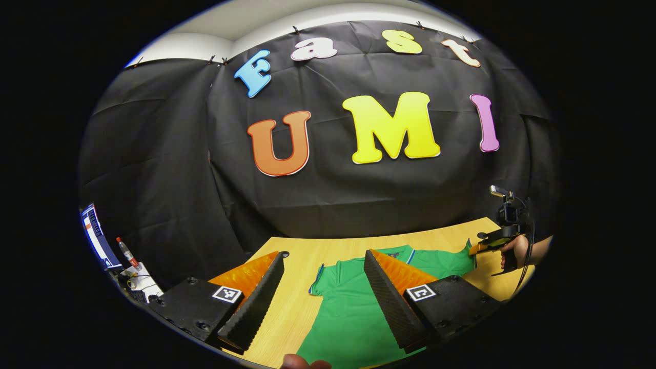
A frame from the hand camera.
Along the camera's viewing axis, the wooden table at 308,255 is 22 in out.
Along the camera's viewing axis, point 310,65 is 21 in out.
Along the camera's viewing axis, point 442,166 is 20 in out.
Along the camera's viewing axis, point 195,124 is 23 in out.
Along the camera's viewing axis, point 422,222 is 23 in out.
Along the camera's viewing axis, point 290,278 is 17 in out.
